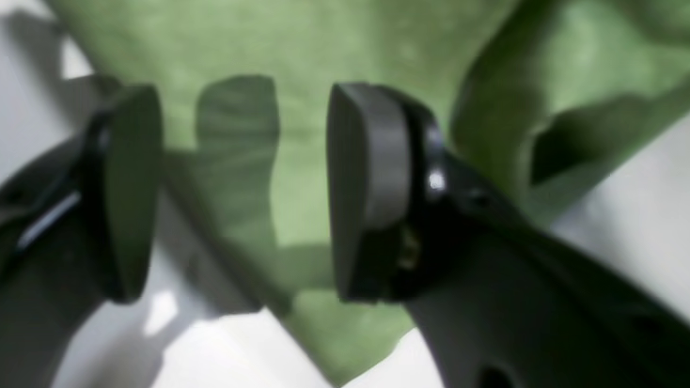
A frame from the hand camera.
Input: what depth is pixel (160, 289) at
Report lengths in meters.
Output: Roughly 0.168m.
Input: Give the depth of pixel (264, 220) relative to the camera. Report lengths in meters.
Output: 0.169m.
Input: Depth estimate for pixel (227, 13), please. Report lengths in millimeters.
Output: It's 162mm away.
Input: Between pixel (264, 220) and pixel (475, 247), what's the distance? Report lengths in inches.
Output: It comes to 4.0in.
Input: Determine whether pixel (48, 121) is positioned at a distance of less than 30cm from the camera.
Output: Yes
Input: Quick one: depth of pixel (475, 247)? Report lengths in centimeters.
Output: The camera is 7.9cm from pixel (475, 247).
